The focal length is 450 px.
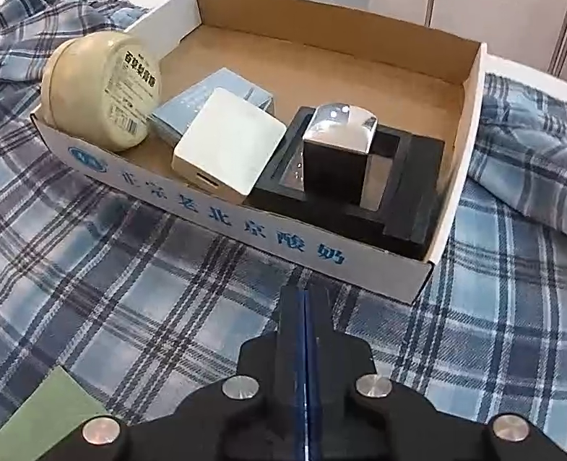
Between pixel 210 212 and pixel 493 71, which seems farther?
pixel 493 71

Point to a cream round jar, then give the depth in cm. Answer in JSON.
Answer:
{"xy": [100, 95], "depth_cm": 21.1}

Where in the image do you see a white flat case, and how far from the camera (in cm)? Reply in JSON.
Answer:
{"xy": [227, 142], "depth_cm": 22.3}

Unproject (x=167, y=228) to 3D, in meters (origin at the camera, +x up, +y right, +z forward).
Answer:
(0.000, -0.061, 0.231)

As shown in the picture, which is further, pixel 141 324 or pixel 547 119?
pixel 547 119

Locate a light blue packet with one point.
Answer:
(202, 92)

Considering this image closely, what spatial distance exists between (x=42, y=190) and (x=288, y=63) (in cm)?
19.4

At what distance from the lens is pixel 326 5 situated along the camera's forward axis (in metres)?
0.287

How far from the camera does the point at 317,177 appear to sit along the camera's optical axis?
21.3 cm

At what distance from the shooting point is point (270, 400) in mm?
84

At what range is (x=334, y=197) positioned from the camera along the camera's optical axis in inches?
8.56

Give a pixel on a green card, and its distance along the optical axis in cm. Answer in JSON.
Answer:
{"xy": [35, 424], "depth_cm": 16.4}

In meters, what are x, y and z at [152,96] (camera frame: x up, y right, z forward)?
(0.081, -0.082, 0.257)

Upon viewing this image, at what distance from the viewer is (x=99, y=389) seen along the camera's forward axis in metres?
0.178

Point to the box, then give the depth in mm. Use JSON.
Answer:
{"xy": [223, 207], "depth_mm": 197}

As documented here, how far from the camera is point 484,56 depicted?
0.803 ft

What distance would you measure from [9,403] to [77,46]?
0.628ft

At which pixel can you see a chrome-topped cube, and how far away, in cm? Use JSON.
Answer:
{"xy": [339, 150], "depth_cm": 19.4}

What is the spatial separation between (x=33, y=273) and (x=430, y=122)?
25.4cm

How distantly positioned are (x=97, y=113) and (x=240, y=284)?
115 mm

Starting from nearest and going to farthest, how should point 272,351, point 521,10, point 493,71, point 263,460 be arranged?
point 263,460
point 272,351
point 493,71
point 521,10

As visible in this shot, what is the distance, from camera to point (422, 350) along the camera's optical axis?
187mm

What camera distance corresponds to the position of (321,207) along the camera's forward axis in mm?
215
